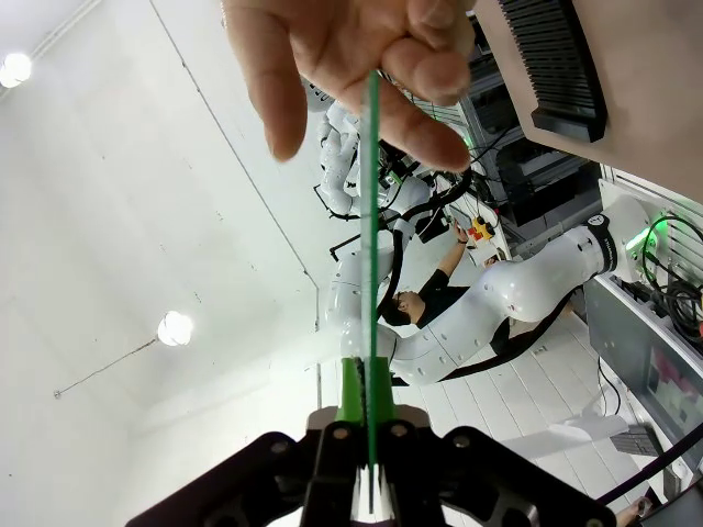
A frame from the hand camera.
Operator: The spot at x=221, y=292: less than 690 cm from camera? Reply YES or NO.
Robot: YES.
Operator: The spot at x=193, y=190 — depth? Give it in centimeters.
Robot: 470 cm.
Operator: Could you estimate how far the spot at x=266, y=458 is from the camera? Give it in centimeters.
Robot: 10 cm.
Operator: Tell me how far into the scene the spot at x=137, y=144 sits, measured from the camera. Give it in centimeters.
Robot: 427 cm.
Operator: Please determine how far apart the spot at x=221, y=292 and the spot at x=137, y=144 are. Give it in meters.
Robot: 2.38 m.
